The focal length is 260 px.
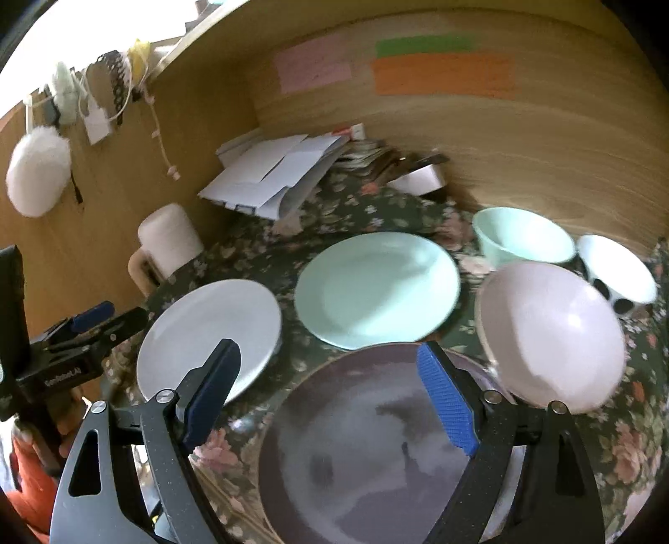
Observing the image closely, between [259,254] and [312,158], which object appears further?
[259,254]

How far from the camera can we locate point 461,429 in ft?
0.212

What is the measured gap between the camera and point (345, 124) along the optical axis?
0.375 m

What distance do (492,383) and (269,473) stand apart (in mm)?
174

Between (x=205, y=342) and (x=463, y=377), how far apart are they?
0.927 feet

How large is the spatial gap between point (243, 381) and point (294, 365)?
51mm

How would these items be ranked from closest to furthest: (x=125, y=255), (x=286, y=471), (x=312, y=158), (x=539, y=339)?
(x=286, y=471) → (x=539, y=339) → (x=312, y=158) → (x=125, y=255)

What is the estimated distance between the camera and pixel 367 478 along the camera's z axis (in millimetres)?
144

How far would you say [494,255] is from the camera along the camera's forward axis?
0.818 feet

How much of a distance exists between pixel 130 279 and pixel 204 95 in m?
0.337

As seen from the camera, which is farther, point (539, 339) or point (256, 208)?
point (256, 208)

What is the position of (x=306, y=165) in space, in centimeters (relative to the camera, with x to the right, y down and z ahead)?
(-2.4, -12.8, 27.8)

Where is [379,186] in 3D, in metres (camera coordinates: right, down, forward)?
(0.064, -0.110, 0.298)

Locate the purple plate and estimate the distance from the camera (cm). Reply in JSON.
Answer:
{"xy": [376, 451], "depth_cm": 16.0}

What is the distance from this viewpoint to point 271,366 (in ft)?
0.791

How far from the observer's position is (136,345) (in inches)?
10.99

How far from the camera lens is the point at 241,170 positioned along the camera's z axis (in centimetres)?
35.1

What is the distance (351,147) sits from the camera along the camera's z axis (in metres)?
0.333

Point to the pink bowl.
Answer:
(551, 334)
